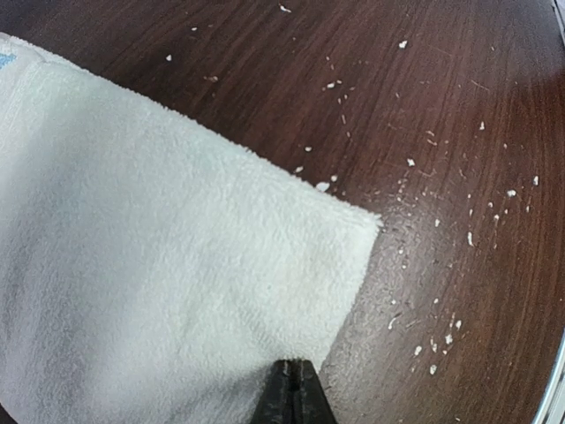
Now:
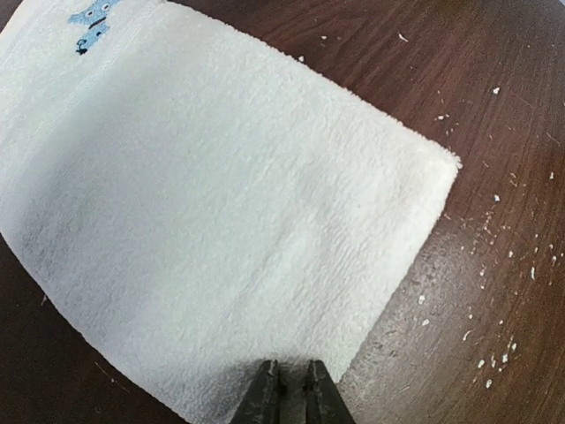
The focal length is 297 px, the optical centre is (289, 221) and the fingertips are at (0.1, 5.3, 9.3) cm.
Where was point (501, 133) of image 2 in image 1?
[411, 90]
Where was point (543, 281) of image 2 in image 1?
[485, 245]
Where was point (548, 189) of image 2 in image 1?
[479, 141]
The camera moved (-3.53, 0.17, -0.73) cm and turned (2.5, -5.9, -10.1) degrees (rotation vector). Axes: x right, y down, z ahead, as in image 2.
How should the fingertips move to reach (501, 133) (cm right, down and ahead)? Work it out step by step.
Same point in image 1: (411, 90)
Lens distortion: too large to triangulate
Estimated depth ≈ 13.6 cm
Right of the camera ≈ 12.2 cm
Down from the camera ≈ -5.0 cm
From the fingertips = (right, down, depth) - fingertips = (12.2, -5.0, 13.6) - (0.1, 5.3, 9.3) = (12.1, -10.3, 4.3) cm
Would the fingertips close on that exact spot? no
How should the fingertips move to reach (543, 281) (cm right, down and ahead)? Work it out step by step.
Same point in image 1: (485, 245)
Lens distortion: too large to triangulate
Estimated depth ≈ 12.0 cm
Right of the camera ≈ 13.9 cm
Down from the camera ≈ 3.3 cm
From the fingertips = (right, down, depth) - fingertips = (13.9, 3.3, 12.0) - (0.1, 5.3, 9.3) = (13.8, -2.0, 2.7) cm
Would the fingertips close on that exact spot? no
